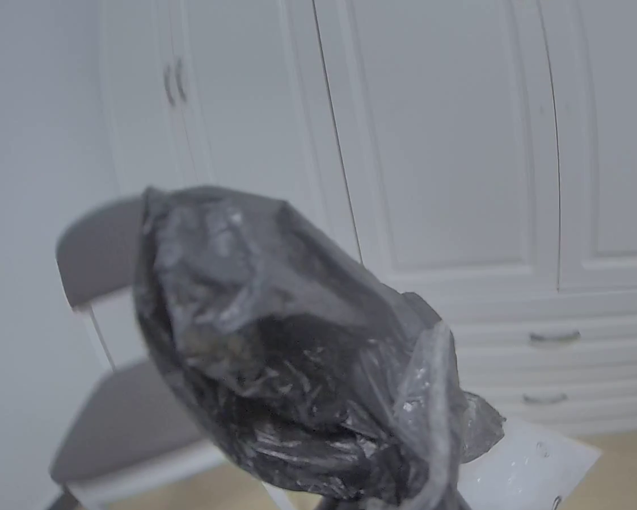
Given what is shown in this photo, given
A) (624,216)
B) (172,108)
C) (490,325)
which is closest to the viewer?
(624,216)

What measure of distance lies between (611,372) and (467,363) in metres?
0.353

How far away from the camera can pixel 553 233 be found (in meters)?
0.428

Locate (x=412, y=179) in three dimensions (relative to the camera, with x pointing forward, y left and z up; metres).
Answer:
(0.527, -0.170, 0.145)

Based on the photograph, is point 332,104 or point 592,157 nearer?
point 592,157

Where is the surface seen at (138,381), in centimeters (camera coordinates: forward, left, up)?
(57.0, 40.1, -25.5)

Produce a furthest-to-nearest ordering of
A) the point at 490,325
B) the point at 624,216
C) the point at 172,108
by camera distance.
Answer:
the point at 172,108 → the point at 490,325 → the point at 624,216

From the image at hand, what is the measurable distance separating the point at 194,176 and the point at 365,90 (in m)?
0.485

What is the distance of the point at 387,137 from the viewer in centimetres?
52.4

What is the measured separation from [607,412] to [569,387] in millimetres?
159

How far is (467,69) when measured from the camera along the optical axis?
42.3 centimetres

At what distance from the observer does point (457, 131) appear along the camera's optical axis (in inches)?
18.27

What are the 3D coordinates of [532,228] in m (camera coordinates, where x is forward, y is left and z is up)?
(0.445, -0.384, 0.060)

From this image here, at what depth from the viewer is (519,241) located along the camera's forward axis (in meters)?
0.464

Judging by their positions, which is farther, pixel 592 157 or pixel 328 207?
pixel 328 207

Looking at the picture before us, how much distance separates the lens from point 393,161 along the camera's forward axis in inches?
20.98

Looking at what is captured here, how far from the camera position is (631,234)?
351 mm

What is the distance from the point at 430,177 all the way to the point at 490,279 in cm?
23.1

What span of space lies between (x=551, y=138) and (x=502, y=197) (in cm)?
13.7

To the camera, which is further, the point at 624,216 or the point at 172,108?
the point at 172,108

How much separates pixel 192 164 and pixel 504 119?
2.360 feet

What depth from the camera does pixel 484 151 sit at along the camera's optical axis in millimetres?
452

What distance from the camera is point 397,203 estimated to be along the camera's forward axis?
553 millimetres
